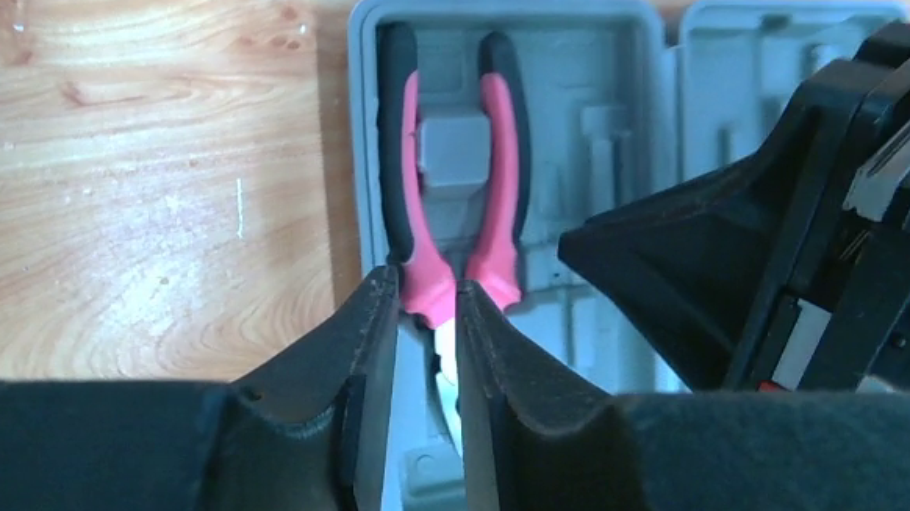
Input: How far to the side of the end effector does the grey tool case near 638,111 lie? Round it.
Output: Maybe 8 centimeters right.
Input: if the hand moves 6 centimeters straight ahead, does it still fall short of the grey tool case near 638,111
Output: Yes.
